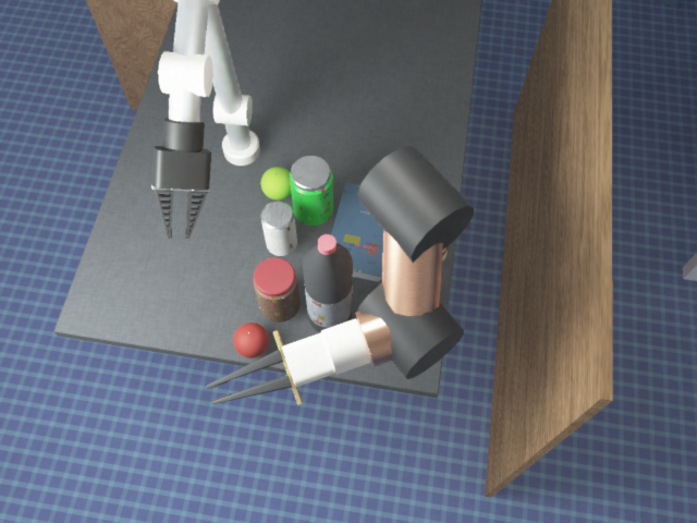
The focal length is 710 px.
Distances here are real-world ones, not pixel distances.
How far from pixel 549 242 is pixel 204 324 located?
907 millimetres

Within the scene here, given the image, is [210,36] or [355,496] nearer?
[210,36]

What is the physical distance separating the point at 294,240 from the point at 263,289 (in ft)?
0.626

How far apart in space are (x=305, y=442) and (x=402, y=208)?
149.6 centimetres

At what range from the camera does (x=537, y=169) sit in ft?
7.015

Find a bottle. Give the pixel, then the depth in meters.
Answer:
[328,283], 1.211 meters

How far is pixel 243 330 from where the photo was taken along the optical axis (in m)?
1.360

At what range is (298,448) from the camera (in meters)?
2.251

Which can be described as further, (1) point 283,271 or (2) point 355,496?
(2) point 355,496

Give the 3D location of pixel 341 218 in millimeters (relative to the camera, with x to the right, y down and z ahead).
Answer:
(-15, -92, 1509)

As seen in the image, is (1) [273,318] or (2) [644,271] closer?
(1) [273,318]

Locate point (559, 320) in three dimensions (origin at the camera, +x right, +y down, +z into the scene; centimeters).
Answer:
(47.0, 13.3, 158.3)

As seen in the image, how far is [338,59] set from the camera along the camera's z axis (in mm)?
1746

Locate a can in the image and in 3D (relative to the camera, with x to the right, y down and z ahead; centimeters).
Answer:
(279, 228), at (-13.6, -6.5, 139.4)

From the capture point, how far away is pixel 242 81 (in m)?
1.713

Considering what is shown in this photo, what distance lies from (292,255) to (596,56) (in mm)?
827

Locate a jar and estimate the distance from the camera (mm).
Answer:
(312, 190), 1408 mm

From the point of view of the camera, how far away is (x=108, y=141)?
277.6cm

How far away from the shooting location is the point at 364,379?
4.534 ft

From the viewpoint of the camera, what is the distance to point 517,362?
1987 mm
